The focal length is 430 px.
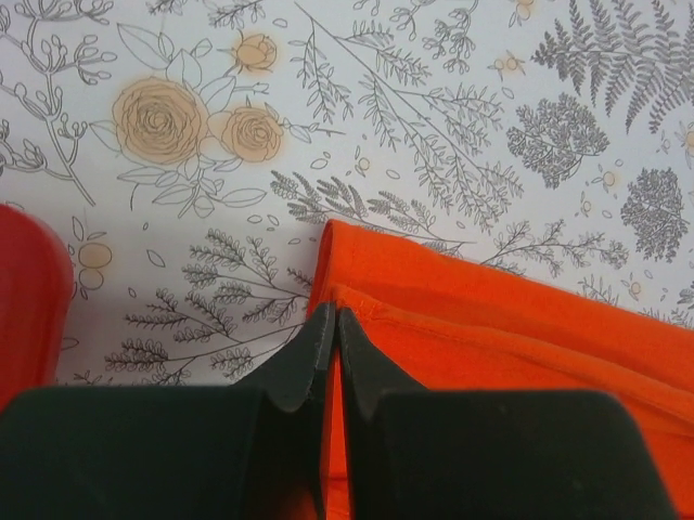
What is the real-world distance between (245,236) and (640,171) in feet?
0.832

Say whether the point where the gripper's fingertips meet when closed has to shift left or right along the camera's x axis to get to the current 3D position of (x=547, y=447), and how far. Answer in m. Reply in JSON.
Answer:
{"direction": "right", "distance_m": 0.016}

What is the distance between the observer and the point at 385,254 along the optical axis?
21.3 cm

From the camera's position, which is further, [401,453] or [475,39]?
[475,39]

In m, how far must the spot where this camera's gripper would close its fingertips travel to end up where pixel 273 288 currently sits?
0.060

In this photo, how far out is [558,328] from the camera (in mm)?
249

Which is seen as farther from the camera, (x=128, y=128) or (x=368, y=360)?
(x=128, y=128)

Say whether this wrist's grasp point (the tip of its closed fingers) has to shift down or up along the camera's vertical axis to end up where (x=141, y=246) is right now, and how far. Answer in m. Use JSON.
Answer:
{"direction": "up", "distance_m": 0.026}

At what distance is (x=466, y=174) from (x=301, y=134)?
0.306 ft

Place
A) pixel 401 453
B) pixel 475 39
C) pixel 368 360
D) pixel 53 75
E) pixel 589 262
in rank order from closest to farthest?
pixel 401 453, pixel 368 360, pixel 53 75, pixel 475 39, pixel 589 262

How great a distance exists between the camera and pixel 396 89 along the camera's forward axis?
0.730ft

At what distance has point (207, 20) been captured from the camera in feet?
0.641

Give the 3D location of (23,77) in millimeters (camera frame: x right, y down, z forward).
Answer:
(-130, -77, 173)

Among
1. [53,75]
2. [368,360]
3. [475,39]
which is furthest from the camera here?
[475,39]

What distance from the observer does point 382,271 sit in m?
0.214

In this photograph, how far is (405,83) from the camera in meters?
0.224

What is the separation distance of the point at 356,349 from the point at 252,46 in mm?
166

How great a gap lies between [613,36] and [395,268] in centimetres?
21.3

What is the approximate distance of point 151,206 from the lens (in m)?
0.187

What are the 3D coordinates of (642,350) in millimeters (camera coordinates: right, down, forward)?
(196, 56, 270)

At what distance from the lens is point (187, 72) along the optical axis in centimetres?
19.2

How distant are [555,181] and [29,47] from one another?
10.70 inches

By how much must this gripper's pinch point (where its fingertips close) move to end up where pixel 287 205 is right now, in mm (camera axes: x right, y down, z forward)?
(-23, -46, 55)

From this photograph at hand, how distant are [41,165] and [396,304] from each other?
0.558 ft

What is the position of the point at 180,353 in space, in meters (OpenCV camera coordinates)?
(-0.070, 0.040, 0.189)

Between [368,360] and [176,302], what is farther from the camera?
[176,302]

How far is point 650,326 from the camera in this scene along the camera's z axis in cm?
26.9
